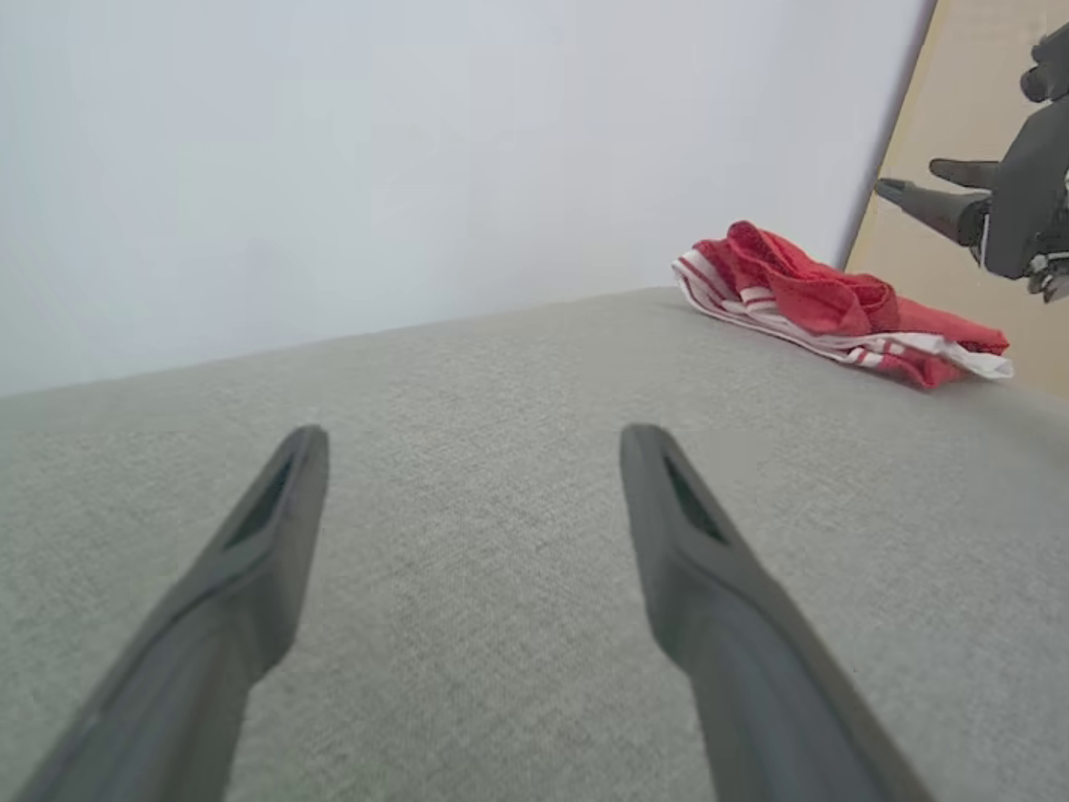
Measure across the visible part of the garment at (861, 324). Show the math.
True size ≈ 19.9 cm
Endpoints: (688, 251), (988, 378)
Apparent size = sqrt((988 - 688)^2 + (378 - 251)^2) = 326 px
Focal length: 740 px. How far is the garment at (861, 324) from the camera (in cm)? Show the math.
Distance from the camera = focal length * true size / apparent size = 740 * 19.9 / 326 = 45.2 cm
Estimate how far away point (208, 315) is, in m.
0.481
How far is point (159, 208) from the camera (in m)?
0.435
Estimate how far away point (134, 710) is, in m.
0.064
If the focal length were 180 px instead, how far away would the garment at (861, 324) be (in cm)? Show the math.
Distance from the camera = focal length * true size / apparent size = 180 * 19.9 / 326 = 11.0 cm
